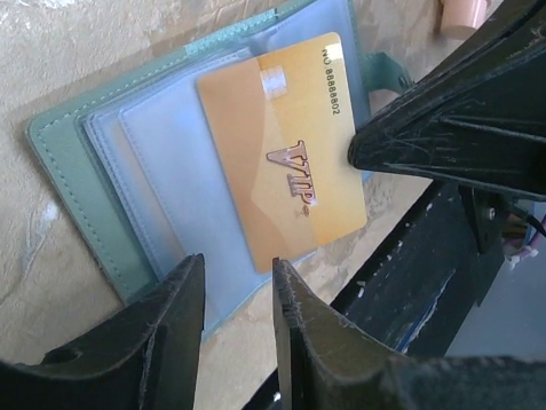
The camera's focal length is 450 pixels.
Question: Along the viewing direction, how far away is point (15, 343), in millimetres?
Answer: Around 128 mm.

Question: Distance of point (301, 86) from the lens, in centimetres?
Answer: Around 16.0 cm.

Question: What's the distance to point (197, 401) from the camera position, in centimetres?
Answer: Around 18.0 cm.

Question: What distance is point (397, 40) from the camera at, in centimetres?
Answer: Around 26.1 cm.

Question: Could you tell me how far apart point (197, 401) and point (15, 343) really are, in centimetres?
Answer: Around 7.9 cm.

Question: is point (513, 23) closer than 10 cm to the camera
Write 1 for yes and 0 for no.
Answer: 0

